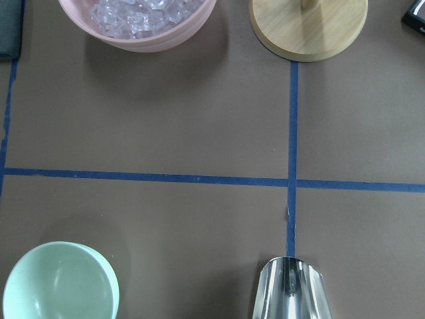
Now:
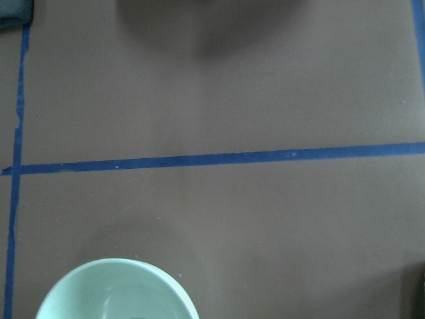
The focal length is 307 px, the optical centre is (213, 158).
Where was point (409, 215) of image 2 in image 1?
[266, 227]
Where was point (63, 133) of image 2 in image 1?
[37, 146]
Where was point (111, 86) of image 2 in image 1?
[76, 115]
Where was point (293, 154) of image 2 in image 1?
[198, 178]
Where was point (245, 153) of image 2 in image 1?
[165, 175]
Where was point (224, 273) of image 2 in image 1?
[143, 256]
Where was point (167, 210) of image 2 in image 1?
[108, 210]
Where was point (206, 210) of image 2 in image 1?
[135, 212]
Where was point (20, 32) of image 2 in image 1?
[9, 64]
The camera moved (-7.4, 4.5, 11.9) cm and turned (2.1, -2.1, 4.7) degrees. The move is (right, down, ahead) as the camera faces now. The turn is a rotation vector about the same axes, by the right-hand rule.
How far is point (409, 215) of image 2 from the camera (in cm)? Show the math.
Same point in image 1: (266, 227)
Lens distortion: small
Without the rotation = (266, 227) rotated by (-2.1, 2.1, -4.7) degrees = (284, 234)
Disparity in x = 284 - 409 = -125 px
Pixels from centre = 284 - 213 = 71 px
Depth = (focal length * move right - pixels from centre * move ahead) / disparity = (307 * (-7.4) - 71 * 11.9) / (-125) = (-2271.8 - 844.9) / (-125) = -3116.7 / (-125) = 24.9 cm
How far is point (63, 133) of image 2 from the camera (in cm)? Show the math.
Same point in image 1: (37, 146)
Lens distortion: small
Without the rotation = (37, 146) rotated by (-2.1, 2.1, -4.7) degrees = (52, 171)
Disparity in y = 171 - 133 = 38 px
Pixels from centre = 171 - 158 = 13 px
Depth = (focal length * move down - pixels from centre * move ahead) / disparity = (307 * 4.5 - 13 * 11.9) / 38 = (1381.5 - 154.7) / 38 = 1226.8 / 38 = 32.3 cm
